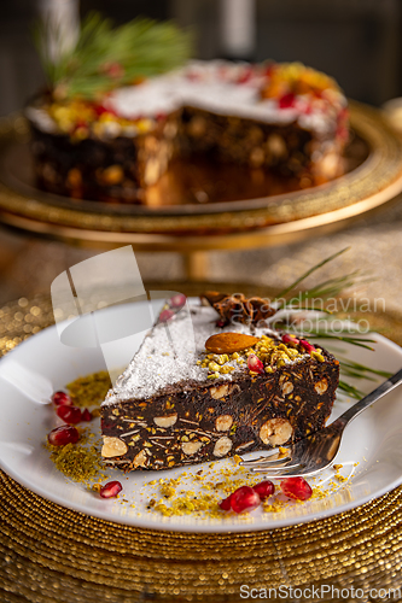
Need depth of the star anise from the camera. Use millimetres. -> 420
distance the point at x=82, y=156 and the whole almond at x=229, y=343
Use millimetres. -> 241
Compared with the pine sprig at x=111, y=54, is the whole almond farther from the camera? (yes/no) -> no
What's the camera's distance to the slice of chocolate cake (millimetres)? -> 396
In this picture, how far from the camera is the point at x=70, y=121 (millimetres)? -> 604
Calculate the distance from the star anise at x=239, y=308 to the pine sprig at x=111, y=54. Use millimetres. -> 294
Between the point at x=333, y=419 and the slice of chocolate cake at x=213, y=392, how far is it (millimetres)? -> 51
